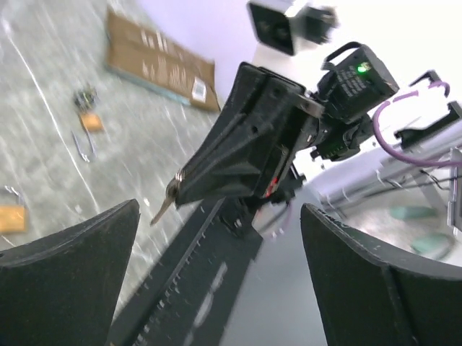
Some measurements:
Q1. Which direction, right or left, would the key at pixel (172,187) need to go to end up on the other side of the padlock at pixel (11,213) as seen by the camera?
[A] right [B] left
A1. B

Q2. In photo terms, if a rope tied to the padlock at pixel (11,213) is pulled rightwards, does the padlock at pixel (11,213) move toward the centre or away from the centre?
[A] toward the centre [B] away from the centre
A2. A

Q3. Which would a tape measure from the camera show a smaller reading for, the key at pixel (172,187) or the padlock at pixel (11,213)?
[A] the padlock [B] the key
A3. B

